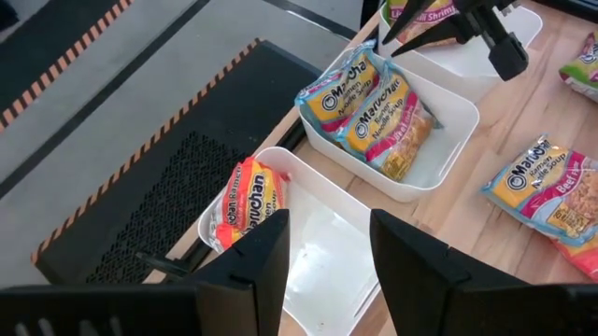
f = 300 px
TCP lateral offset to the orange packet @ (249, 202) ... left by 68 mm
remaining stroke from the gripper tips to the orange packet @ (249, 202) ... 203 mm
